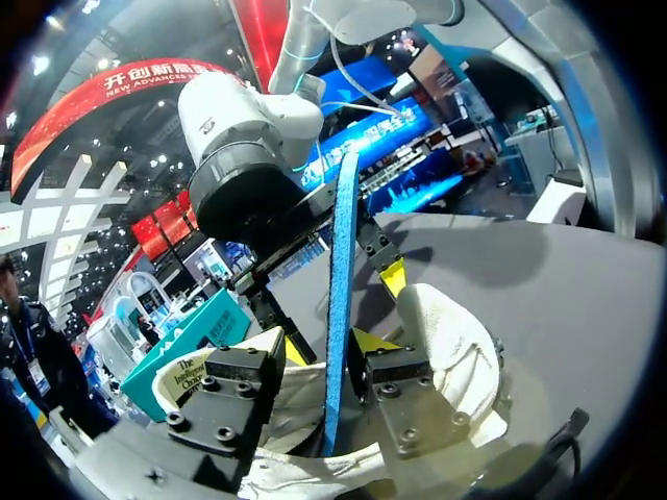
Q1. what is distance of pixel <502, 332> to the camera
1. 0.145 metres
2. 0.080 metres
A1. 1

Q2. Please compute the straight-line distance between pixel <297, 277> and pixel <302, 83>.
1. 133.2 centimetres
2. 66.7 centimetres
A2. 2

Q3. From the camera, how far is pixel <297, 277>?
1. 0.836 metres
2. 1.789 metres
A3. 1

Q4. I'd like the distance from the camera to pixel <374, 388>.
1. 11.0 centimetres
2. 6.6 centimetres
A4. 2

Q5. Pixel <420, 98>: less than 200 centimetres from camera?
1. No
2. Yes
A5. 1

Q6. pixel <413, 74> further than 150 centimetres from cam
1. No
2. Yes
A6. 2

